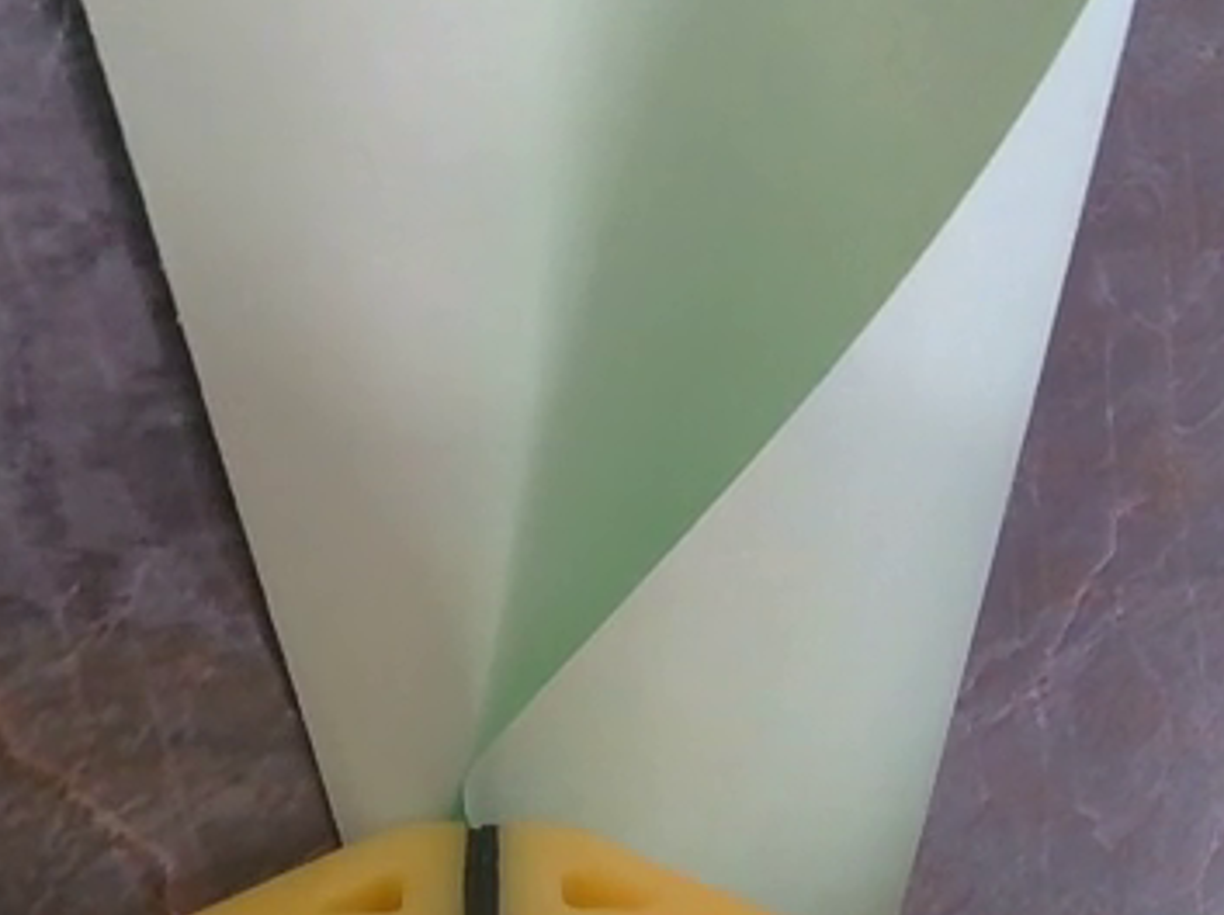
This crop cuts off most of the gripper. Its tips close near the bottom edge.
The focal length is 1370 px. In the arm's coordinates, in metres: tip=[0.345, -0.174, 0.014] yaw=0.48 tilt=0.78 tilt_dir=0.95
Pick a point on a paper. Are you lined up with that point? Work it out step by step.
Paper: at (612, 150)
Where the gripper would land, going straight down: (448, 875)
Error right in the image ≈ 0.014 m
Error up in the image ≈ 0.050 m
Image right, in the arm's axes = (cos(yaw), sin(yaw)) = (cos(0.48), sin(0.48)) = (0.887, 0.462)
Image up, in the arm's axes = (-sin(yaw), cos(yaw)) = (-0.462, 0.887)
Move = error right * image right + error up * image up = 0.014 * (0.887, 0.462) + 0.050 * (-0.462, 0.887) = (-0.011, 0.051) m
Goal = tip + move = (0.345, -0.174) + (-0.011, 0.051) = (0.334, -0.123) m
Distance to move = sqrt((-0.011)^2 + 0.051^2) = 0.052 m
Lined up (within 0.02 m)? 0.052 >= 0.02, so no
